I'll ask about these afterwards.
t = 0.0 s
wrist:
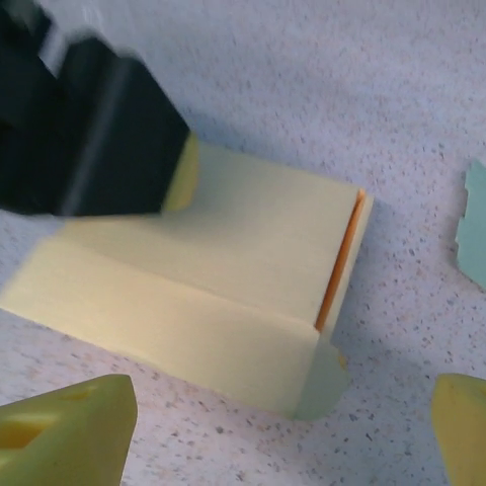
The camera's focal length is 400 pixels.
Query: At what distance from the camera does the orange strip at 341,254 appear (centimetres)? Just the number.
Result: 21.0
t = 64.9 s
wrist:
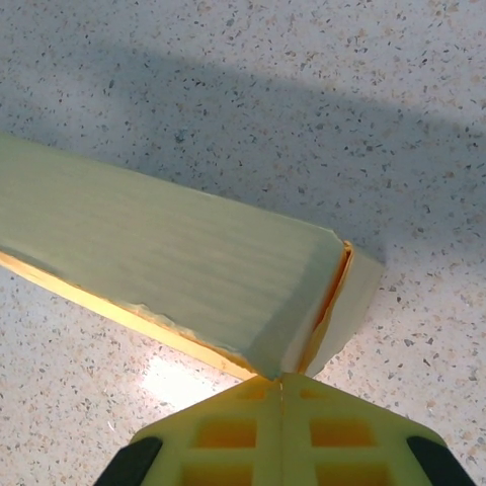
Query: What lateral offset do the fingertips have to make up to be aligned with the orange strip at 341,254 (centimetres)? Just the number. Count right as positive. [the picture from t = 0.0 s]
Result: 3.2
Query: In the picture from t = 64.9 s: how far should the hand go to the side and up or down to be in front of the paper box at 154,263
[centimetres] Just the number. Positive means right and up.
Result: -3.3, 2.4
